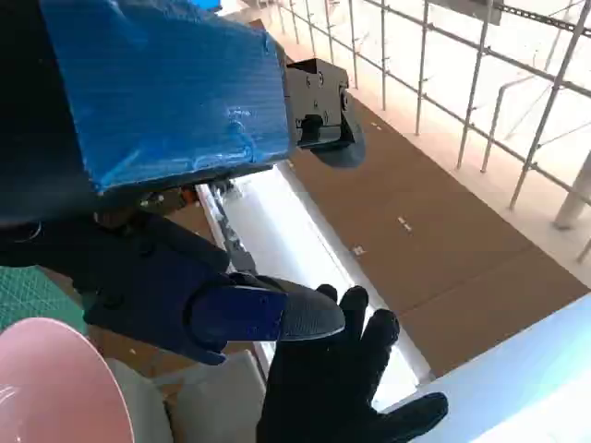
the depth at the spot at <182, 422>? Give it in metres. around 1.413 m
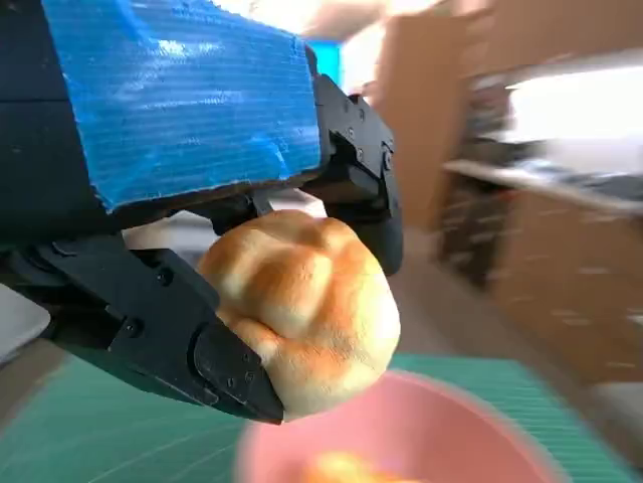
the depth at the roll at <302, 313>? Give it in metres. around 0.121 m
